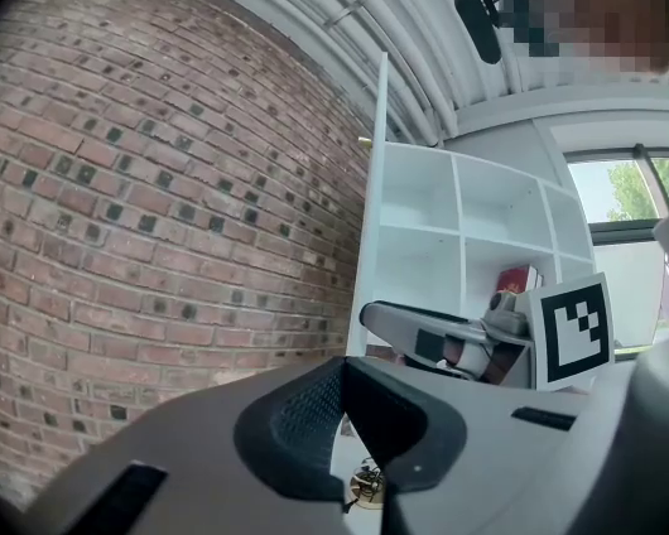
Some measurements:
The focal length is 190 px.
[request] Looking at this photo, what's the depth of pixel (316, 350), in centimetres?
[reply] Pixel (316, 350) lies at roughly 69.2 cm from the camera.
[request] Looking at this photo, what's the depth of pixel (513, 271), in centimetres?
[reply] Pixel (513, 271) lies at roughly 55.4 cm from the camera.
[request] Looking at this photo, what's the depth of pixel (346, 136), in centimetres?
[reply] Pixel (346, 136) lies at roughly 87.3 cm from the camera.
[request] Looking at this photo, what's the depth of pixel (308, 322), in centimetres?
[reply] Pixel (308, 322) lies at roughly 67.7 cm from the camera.
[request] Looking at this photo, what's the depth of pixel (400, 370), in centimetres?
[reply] Pixel (400, 370) lies at roughly 8.7 cm from the camera.
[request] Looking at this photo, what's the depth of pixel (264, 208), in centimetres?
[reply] Pixel (264, 208) lies at roughly 56.9 cm from the camera.
